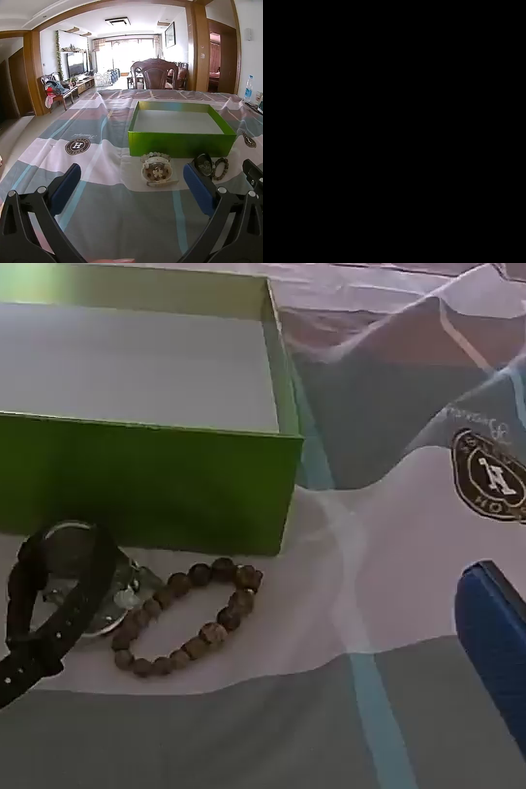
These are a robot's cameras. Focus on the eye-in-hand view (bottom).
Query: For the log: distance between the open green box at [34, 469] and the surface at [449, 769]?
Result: 8.8 inches
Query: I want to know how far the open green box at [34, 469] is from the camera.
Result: 10.1 inches
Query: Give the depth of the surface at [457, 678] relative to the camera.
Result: 10.3 inches
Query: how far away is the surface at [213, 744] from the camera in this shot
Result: 8.8 inches
